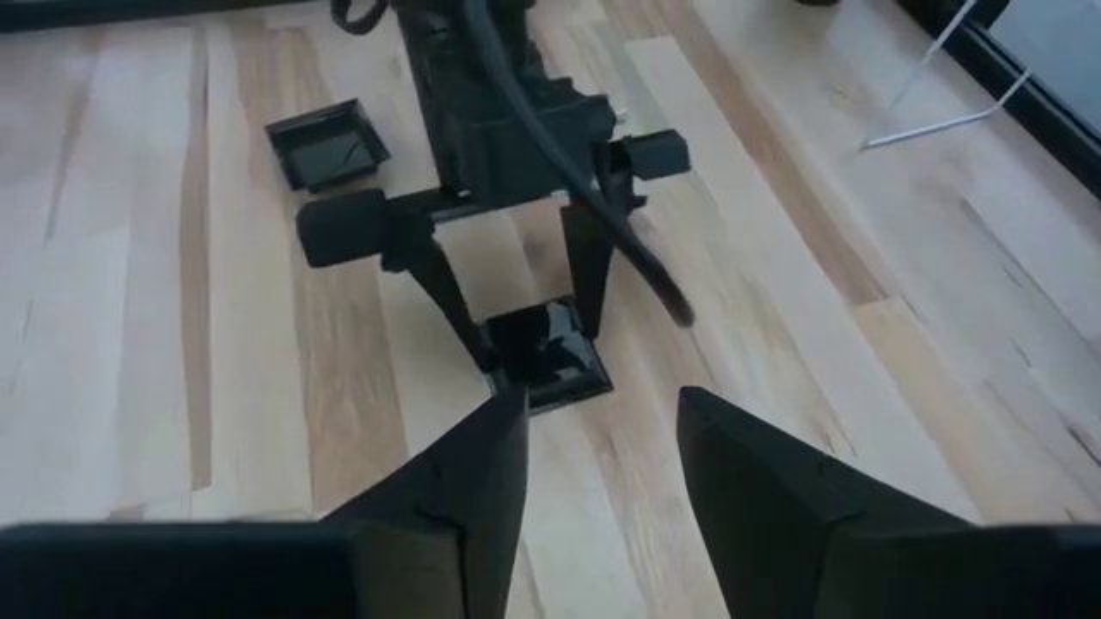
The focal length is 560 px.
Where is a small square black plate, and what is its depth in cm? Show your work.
Pixel: (331, 152)
Edge pixels: (280, 162), (373, 130)
Apparent size = √((373 - 280)² + (162 - 130)²) = 98 px
Real size ≈ 6.2 cm
Depth = focal length × real size / apparent size = 560 × 6.2 / 98 = 35.4 cm
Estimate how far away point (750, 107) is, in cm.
40.5
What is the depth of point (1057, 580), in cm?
3.6
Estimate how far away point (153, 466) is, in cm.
27.5
